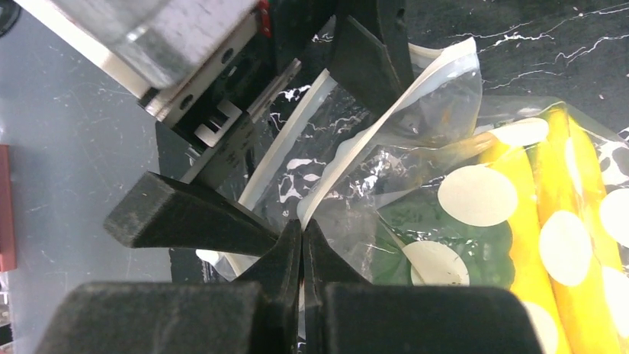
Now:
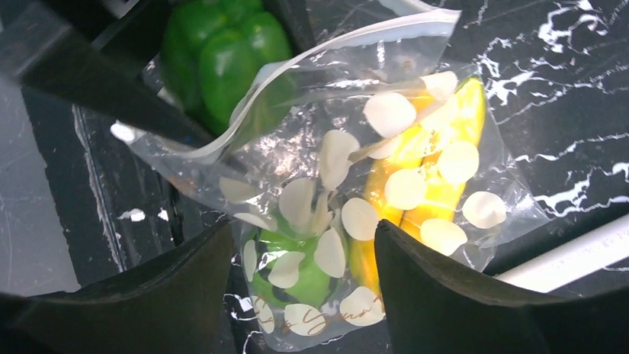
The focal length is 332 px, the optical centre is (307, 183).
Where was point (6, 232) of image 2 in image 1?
hidden
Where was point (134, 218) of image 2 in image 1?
hidden
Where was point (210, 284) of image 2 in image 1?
on the gripper
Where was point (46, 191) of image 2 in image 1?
hidden
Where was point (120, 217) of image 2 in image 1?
hidden
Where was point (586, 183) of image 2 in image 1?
out of view
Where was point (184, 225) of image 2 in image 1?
hidden
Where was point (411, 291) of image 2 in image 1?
on the gripper
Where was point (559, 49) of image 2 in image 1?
out of view
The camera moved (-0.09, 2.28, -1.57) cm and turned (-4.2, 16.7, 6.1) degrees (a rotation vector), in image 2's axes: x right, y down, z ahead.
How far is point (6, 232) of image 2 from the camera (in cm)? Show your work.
Same point in image 1: hidden, so can't triangulate
Depth ≈ 34.9 cm
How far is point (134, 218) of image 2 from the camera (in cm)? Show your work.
Same point in image 1: hidden, so can't triangulate
Depth ≈ 32.7 cm
